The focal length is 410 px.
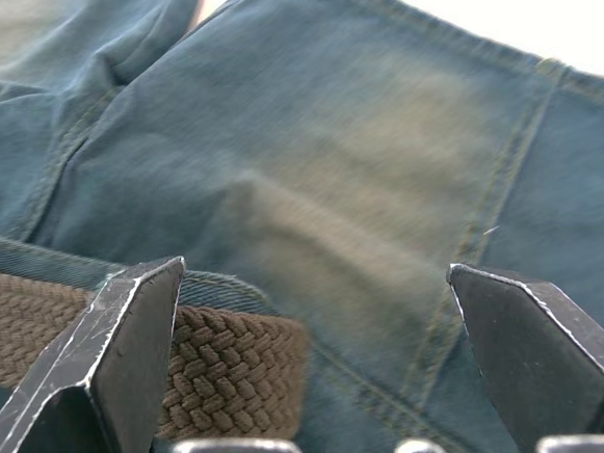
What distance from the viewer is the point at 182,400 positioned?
0.099 m

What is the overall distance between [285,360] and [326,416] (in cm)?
3.5

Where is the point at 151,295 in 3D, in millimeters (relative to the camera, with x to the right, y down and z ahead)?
(-30, 14, 79)

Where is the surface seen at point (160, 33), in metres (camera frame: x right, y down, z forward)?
(-0.085, -0.115, 0.241)

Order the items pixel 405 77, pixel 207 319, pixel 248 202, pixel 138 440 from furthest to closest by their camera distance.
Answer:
1. pixel 405 77
2. pixel 248 202
3. pixel 207 319
4. pixel 138 440

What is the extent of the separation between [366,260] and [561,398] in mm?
101

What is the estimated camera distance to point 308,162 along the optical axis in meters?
0.191

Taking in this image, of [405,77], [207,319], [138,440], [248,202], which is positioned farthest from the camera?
[405,77]

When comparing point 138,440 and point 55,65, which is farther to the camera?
point 55,65

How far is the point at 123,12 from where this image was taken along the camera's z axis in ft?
0.816

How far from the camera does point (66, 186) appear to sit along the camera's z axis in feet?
0.601

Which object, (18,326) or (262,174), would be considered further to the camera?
(262,174)

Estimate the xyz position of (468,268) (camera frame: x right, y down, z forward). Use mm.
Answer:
(40, 10, 99)

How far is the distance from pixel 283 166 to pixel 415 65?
0.328 feet

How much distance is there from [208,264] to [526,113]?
0.572 ft

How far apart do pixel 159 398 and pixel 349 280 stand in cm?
9.5

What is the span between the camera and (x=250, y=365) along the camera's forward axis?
0.106 m

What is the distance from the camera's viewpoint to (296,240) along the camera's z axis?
0.167 meters

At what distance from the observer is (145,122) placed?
0.644ft

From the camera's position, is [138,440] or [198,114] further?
[198,114]

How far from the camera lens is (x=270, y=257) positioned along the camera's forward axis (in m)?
0.164

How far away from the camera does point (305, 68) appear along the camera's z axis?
0.227 m

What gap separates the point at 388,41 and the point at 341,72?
1.47 inches
